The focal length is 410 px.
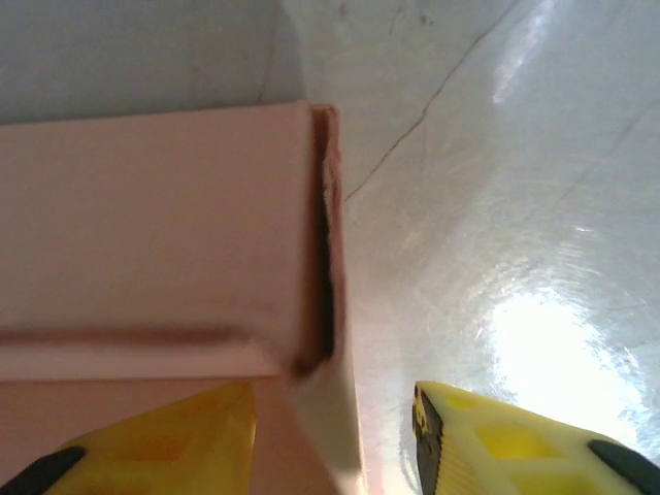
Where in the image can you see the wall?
(325,413)

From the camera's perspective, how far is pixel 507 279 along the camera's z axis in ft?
0.32

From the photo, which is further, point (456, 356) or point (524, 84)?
point (456, 356)

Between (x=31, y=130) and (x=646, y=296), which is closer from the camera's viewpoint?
(x=31, y=130)

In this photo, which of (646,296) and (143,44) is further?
(646,296)

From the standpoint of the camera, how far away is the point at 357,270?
0.09 m

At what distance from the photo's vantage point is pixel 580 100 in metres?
0.06

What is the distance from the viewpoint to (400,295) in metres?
0.10

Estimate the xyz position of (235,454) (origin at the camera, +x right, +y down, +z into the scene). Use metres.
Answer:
(-0.017, 0.039, 0.077)

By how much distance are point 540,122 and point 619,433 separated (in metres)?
0.19

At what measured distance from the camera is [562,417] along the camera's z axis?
170 millimetres

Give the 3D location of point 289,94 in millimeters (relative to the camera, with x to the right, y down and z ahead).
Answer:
(-5, -23, 61)

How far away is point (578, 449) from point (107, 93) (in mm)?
89

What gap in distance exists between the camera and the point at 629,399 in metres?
0.15

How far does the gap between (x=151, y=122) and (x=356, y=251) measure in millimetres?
47

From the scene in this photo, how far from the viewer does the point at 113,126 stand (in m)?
0.06

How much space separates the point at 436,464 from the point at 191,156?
0.221 ft

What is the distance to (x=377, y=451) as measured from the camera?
21.4cm
